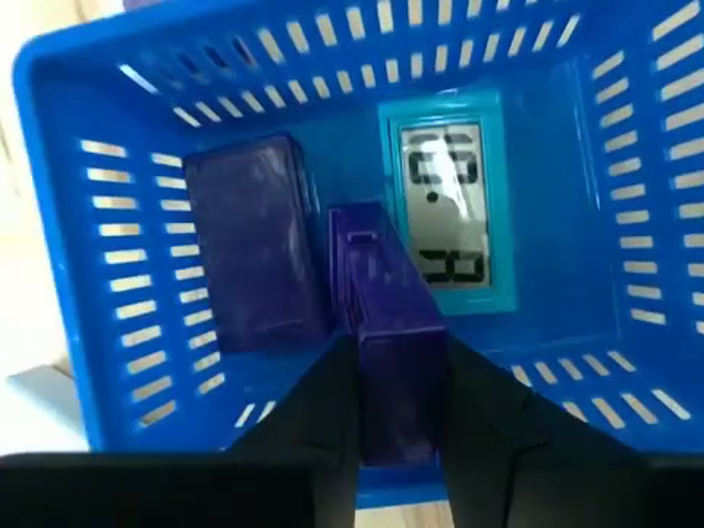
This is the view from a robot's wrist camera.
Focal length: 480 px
Measure how far the grey display at pixel (445, 198) and the navy block at pixel (385, 299) are from each other. (Unit: centimetres) Answer in a sentence.

The real-world distance between the grey display at pixel (445, 198) and the navy block at pixel (385, 299) is approximately 5.7 cm.

Looking from the camera, how much further away is pixel (270, 96) than the navy block at pixel (385, 299)? (Unit: centimetres) Answer in a sentence.

Along the optical axis, pixel (270, 96) lies beyond the navy block at pixel (385, 299) by 4.8 cm.

Is the grey display at pixel (445, 198) more than 6 cm from where the picture was taken?

Yes.

How far does pixel (621, 59) sit from pixel (270, 96)? (Unit: centimetres) Answer in a sentence.

Measured in 3D, the distance from pixel (270, 96) to pixel (621, 59) is 9.3 cm.

